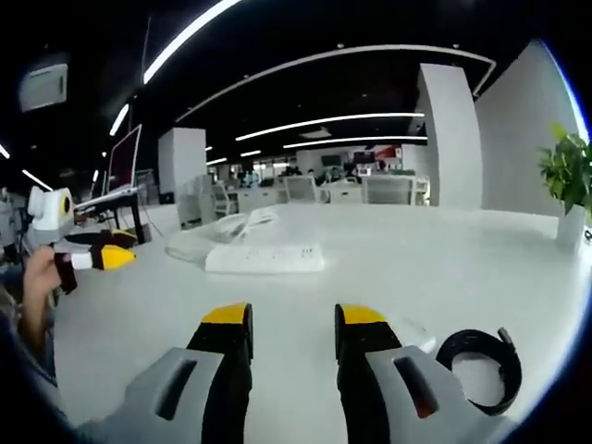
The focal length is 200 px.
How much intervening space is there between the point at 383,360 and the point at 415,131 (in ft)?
18.648

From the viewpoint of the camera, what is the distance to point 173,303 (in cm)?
22.3

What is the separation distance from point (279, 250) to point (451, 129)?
2920mm

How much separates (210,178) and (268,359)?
13.668ft

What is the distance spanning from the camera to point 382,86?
2754mm

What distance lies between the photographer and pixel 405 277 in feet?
0.823

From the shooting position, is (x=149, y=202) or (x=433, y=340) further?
(x=149, y=202)

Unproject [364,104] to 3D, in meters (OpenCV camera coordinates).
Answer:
(1.547, -2.591, 3.564)

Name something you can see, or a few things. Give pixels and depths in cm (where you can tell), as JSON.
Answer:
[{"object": "charger", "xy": [412, 331], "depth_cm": 11.0}, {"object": "coiled black cable", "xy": [479, 370]}]

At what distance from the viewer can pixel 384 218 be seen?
617mm

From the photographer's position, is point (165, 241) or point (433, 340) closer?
point (433, 340)

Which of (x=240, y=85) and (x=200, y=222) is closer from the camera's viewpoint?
(x=240, y=85)

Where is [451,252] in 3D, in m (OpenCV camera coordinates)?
(0.317, 0.061, 0.299)

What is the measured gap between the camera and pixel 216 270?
322 millimetres

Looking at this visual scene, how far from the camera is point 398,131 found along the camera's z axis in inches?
169.55

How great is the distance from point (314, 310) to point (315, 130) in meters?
5.332

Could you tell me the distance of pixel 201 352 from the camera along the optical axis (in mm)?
56

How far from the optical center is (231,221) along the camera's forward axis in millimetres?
568
